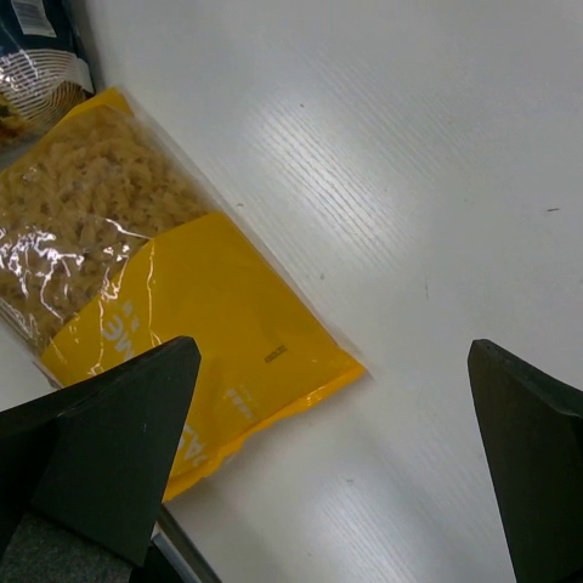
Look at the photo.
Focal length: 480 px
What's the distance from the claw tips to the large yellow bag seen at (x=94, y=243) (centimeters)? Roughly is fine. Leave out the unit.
22
